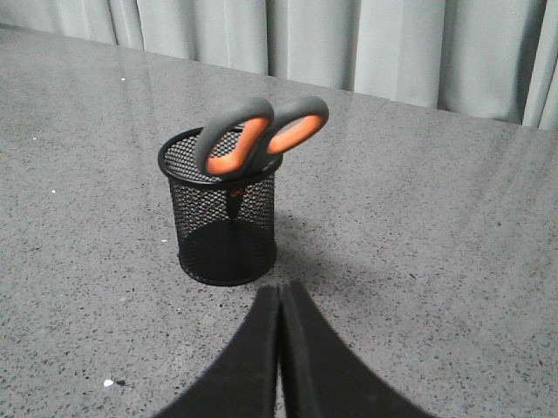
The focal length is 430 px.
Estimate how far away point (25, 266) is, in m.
0.345
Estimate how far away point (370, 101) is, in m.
0.644
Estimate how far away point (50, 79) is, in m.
0.697
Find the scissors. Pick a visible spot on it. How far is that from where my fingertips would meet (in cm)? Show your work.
Where the fingertips would meet: pixel (284, 315), depth ≈ 11.7 cm
Scissors: pixel (262, 141), depth ≈ 24.8 cm
Ahead = object depth - fingertip depth = 24.8 - 11.7 = 13.1 cm
Right of the fingertips ≈ -1.2 cm
Down from the fingertips ≈ -6.6 cm
Straight-line distance = √(ahead² + right² + down²) = √(13.1² + (-1.2)² + (-6.6)²) = 14.7 cm
